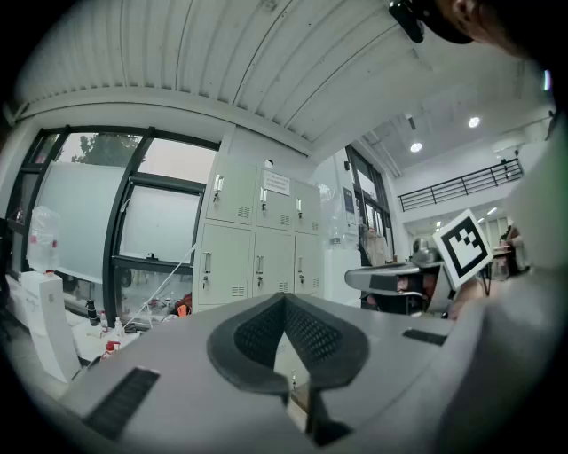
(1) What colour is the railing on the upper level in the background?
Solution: Black
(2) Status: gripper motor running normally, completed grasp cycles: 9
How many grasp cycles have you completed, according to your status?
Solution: 9 cycles
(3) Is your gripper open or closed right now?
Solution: The gripper looks partly open, with a gap between its two fingers.
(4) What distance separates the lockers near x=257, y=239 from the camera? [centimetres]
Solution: 79 cm
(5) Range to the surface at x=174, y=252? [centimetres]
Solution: 109 cm
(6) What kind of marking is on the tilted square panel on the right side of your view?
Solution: A black and white fiducial marker pattern
